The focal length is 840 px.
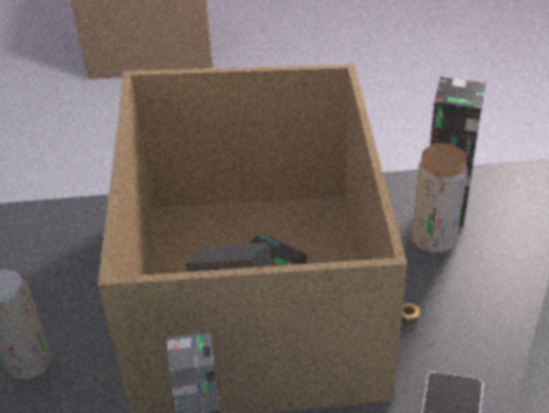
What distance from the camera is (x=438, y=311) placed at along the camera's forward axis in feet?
3.570

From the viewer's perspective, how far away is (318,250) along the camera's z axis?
3.894 feet

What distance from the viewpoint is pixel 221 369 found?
91.9 cm

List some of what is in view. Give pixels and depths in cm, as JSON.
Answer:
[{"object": "can", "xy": [14, 323], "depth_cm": 96.8}, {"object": "jar", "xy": [438, 198], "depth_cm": 111.2}, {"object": "box", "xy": [198, 409], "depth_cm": 81.5}]

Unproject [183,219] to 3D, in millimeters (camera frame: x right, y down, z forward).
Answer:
(-130, 20, 1250)

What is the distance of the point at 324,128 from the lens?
47.32 inches

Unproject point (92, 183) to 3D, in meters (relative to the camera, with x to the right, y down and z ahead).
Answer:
(-0.566, -0.067, 2.781)

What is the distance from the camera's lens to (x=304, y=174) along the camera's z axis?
1.249 metres

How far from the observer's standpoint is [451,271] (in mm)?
1148

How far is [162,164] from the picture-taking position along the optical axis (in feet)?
4.019

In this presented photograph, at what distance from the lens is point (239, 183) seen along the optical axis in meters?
1.253
